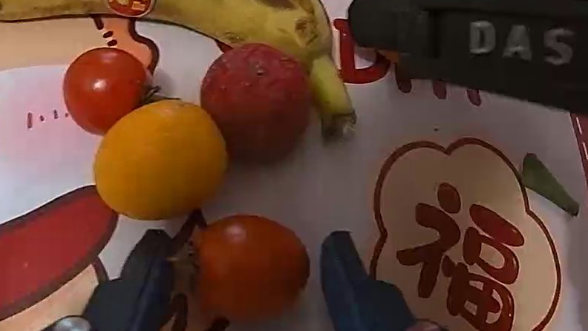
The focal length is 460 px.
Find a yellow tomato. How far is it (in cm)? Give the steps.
Position in the image: (159, 159)
Endpoints: (98, 193), (220, 131)
Apparent span = sqrt((220 - 98)^2 + (193 - 131)^2) = 137 px
Actual span: about 3.6 cm
Distance from the camera = focal length * actual span / apparent span = 460 * 3.6 / 137 = 12.1 cm
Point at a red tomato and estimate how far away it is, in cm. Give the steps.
Position in the image: (252, 267)
Endpoints: (198, 271), (309, 263)
Apparent span = sqrt((309 - 198)^2 + (271 - 263)^2) = 111 px
Actual span: about 2.7 cm
Distance from the camera = focal length * actual span / apparent span = 460 * 2.7 / 111 = 11.2 cm
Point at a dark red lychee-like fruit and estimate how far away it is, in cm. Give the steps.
Position in the image: (256, 102)
Endpoints: (231, 48), (290, 152)
Apparent span = sqrt((290 - 231)^2 + (152 - 48)^2) = 120 px
Actual span: about 3.4 cm
Distance from the camera = focal length * actual span / apparent span = 460 * 3.4 / 120 = 13.0 cm
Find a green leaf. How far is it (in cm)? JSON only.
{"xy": [549, 184], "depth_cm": 14.8}
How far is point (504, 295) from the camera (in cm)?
12.6
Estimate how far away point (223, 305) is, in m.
0.106
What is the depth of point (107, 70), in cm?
12.6
